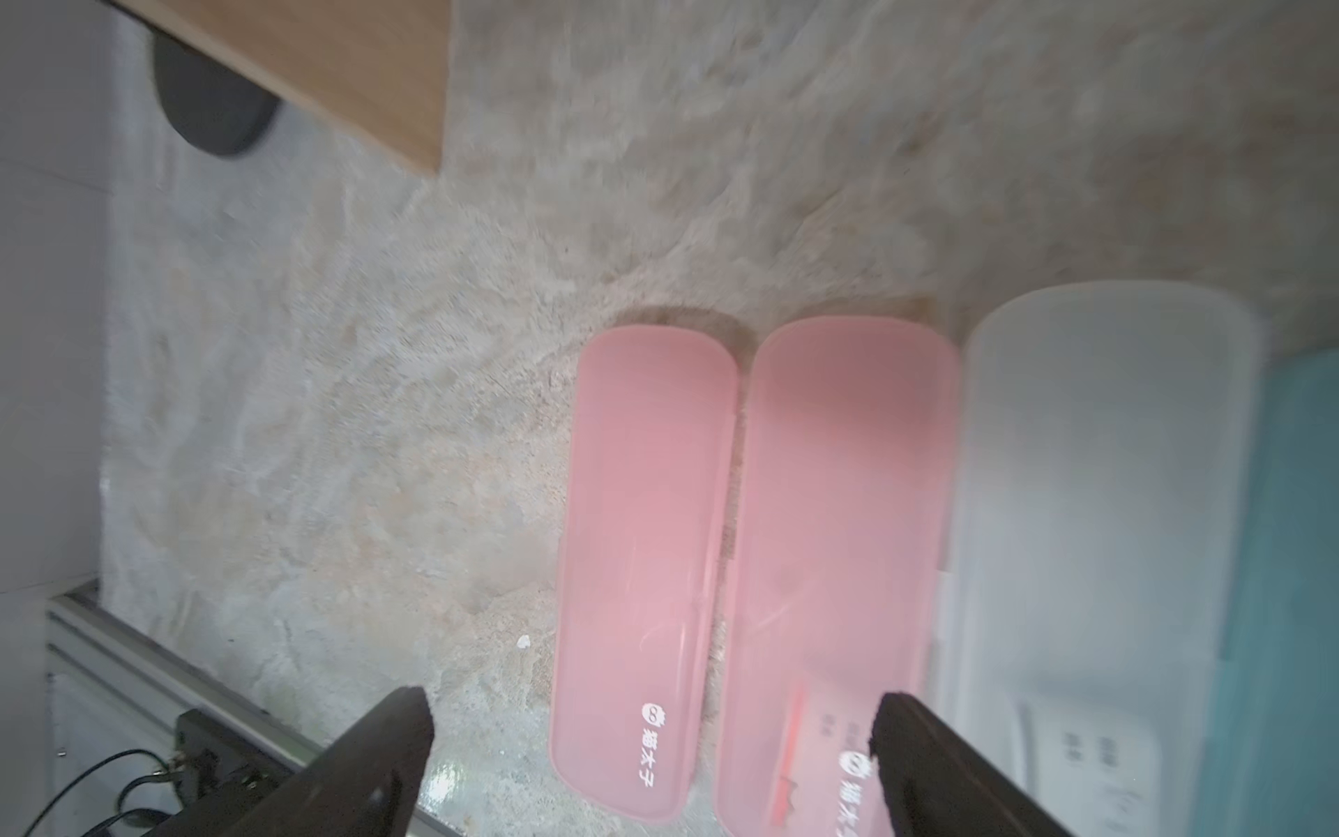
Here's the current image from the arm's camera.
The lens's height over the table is 8.4 inches.
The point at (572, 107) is 0.0 inches above the table.
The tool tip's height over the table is 5.1 inches.
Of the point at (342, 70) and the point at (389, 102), the point at (389, 102) is lower.
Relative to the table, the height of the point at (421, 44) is 0.7 inches.
